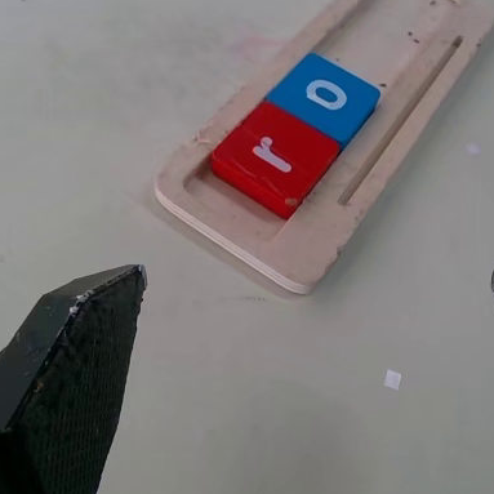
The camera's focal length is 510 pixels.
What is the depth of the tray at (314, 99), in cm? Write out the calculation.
Physical size: about 6.2 cm
Edge pixels: (264, 64), (402, 160)
Apparent size = sqrt((402 - 264)^2 + (160 - 64)^2) = 168 px
Depth = focal length * physical size / apparent size = 510 * 6.2 / 168 = 18.8 cm
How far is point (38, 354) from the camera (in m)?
0.065
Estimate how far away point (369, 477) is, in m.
0.130
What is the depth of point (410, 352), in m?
0.150
